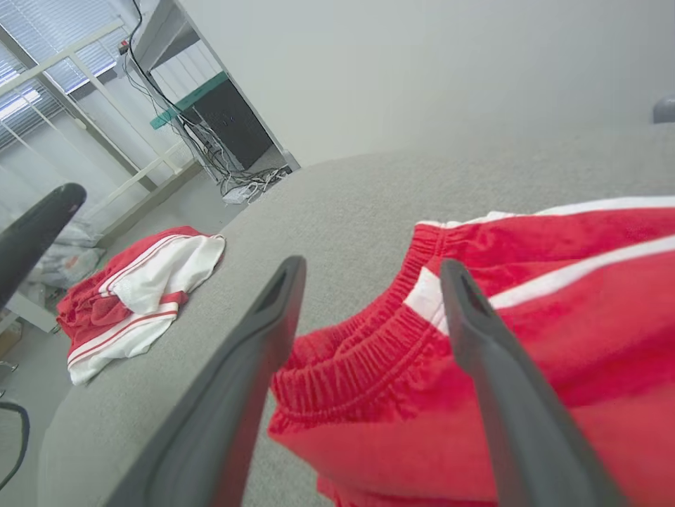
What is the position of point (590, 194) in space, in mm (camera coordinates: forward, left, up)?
(180, -144, 34)

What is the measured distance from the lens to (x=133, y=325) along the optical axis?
0.364m

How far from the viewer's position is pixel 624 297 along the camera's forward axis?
3.38 inches

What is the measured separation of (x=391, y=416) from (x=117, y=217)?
9.703 ft

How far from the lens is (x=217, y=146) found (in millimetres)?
2003

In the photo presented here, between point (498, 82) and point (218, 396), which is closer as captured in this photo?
point (218, 396)

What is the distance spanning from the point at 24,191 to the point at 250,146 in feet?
5.039

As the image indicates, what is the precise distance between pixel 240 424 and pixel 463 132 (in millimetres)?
660

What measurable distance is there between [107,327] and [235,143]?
5.939 feet

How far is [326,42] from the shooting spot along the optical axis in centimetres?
67.5

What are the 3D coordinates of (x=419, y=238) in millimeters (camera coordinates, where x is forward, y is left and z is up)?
(167, -40, 8)

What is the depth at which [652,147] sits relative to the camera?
7.25 inches

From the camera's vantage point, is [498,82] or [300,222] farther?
[498,82]

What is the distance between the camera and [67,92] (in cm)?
234.3

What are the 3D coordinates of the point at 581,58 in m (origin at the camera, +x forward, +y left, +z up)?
(0.405, -0.318, 0.257)

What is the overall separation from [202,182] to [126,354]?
2.343 meters

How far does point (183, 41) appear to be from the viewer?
5.236 ft

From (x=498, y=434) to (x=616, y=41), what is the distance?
0.523 m

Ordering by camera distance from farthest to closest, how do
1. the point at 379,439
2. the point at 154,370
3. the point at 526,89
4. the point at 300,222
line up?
the point at 526,89, the point at 300,222, the point at 154,370, the point at 379,439

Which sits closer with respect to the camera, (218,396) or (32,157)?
(218,396)

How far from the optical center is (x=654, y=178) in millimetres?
165

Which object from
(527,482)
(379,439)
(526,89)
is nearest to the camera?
(527,482)

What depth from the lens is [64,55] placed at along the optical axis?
2289 millimetres
